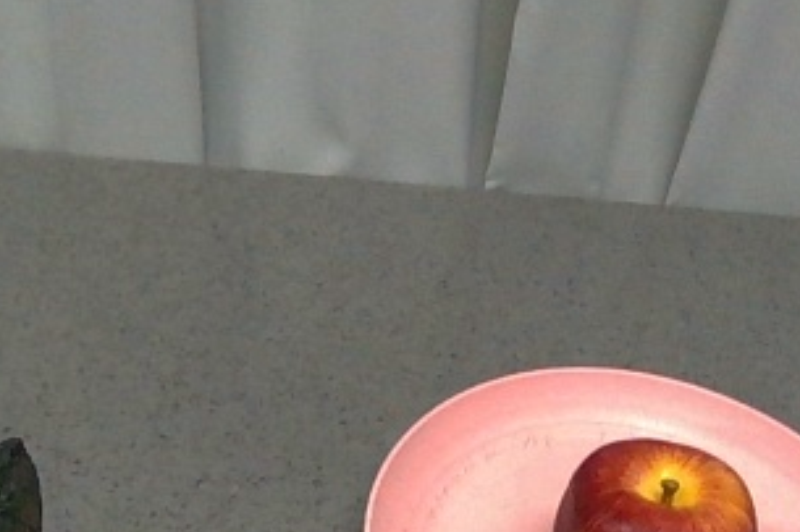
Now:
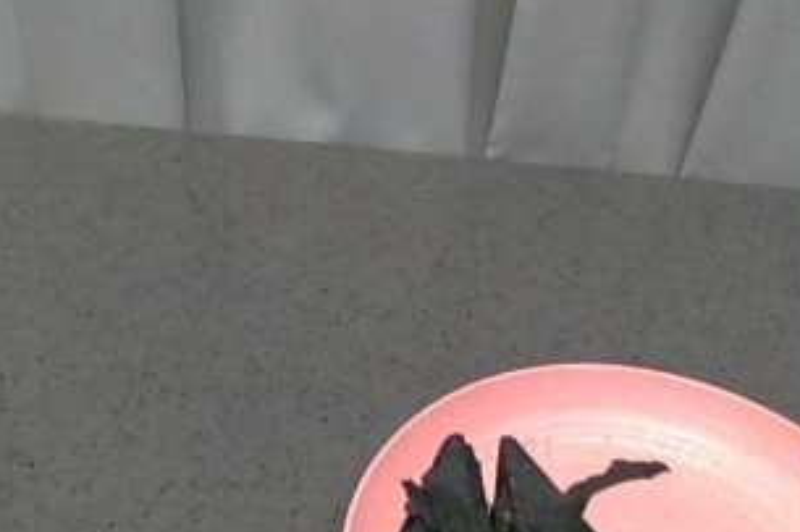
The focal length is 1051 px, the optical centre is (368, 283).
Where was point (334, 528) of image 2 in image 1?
[356, 515]
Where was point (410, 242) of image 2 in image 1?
[417, 264]
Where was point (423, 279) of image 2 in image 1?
[430, 297]
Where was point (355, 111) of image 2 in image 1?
[363, 145]
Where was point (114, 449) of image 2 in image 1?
[152, 448]
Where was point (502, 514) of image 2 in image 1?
on the gripper
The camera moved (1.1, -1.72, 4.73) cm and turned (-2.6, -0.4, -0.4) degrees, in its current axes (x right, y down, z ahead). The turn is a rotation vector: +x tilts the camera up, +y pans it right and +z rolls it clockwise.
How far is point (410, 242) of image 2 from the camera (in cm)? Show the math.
Same point in image 1: (417, 264)
Lens distortion: small
Without the rotation = (417, 264) rotated by (2.6, 0.4, 0.4) degrees = (425, 217)
Shift in y = 217 - 242 = -25 px
Pixels from centre = 217 - 283 = -66 px
Depth = (focal length * move down - pixels from centre * move ahead) / shift = (1051 * (-1.72) - (-66) * 4.73) / (-25) = (-1807.72 - (-312.18)) / (-25) = -1495.54 / (-25) = 59.8 cm
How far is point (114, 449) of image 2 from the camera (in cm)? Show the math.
Same point in image 1: (152, 448)
Lens distortion: small
Without the rotation = (152, 448) rotated by (2.6, 0.4, 0.4) degrees = (160, 398)
Shift in y = 398 - 449 = -51 px
Pixels from centre = 398 - 283 = 115 px
Depth = (focal length * move down - pixels from centre * move ahead) / shift = (1051 * (-1.72) - 115 * 4.73) / (-51) = (-1807.72 - 543.95) / (-51) = -2351.67 / (-51) = 46.1 cm
